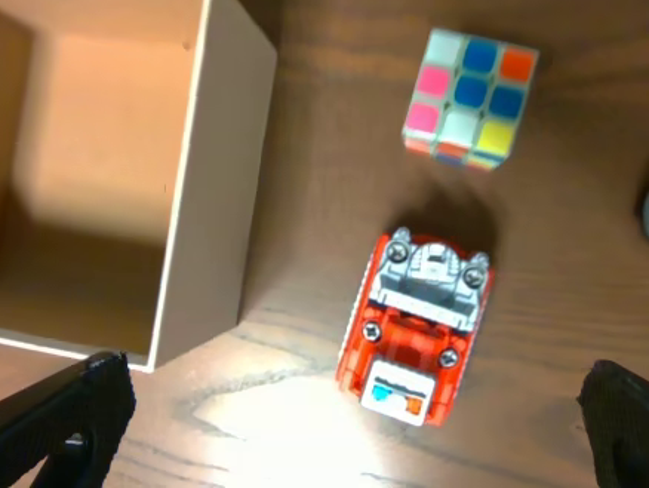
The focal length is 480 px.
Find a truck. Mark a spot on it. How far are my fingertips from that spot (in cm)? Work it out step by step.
Where the fingertips would meet: at (350, 396), depth ≈ 9.5 cm
Truck: at (418, 324), depth ≈ 23.6 cm
Forward = object depth − fingertip depth = 23.6 − 9.5 = 14.1 cm
Right of the fingertips ≈ 3.3 cm
Down from the fingertips ≈ 1.7 cm
Distance = √(forward² + right² + down²) = √(14.1² + 3.3² + 1.7²) = 14.6 cm
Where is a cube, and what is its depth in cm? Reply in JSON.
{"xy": [470, 98], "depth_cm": 24.2}
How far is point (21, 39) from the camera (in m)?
0.325
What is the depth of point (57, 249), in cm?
32.7
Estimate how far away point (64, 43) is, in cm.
33.3
